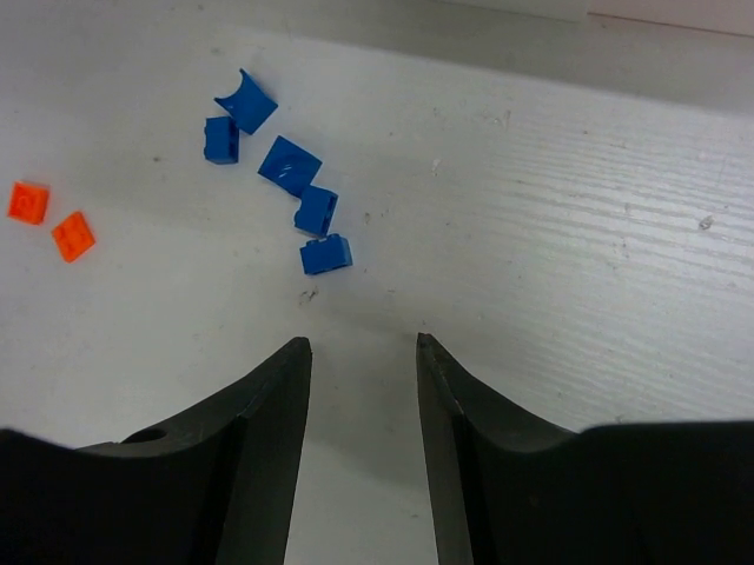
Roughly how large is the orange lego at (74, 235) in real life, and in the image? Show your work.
True size ≈ 1.6 cm
Edges: (59, 248), (88, 225)
Size in the image = sqrt((88 - 59)^2 + (248 - 225)^2) = 37 px
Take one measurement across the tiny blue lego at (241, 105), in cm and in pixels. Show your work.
True size ≈ 1.4 cm
Edges: (232, 115), (260, 88)
Size in the image = sqrt((260 - 232)^2 + (115 - 88)^2) = 39 px
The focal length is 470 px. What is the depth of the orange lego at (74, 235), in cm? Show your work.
Distance from the camera = focal length * true size / size in the image = 470 * 1.6 / 37 = 20.3 cm
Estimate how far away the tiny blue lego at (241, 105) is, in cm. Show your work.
Distance from the camera = focal length * true size / size in the image = 470 * 1.4 / 39 = 16.9 cm
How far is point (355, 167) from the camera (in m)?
0.166
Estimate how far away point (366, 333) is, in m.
0.164
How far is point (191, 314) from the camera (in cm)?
18.2
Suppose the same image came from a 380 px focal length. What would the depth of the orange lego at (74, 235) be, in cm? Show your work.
Distance from the camera = focal length * true size / size in the image = 380 * 1.6 / 37 = 16.4 cm
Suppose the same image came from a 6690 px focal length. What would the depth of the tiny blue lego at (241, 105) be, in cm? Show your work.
Distance from the camera = focal length * true size / size in the image = 6690 * 1.4 / 39 = 240.2 cm
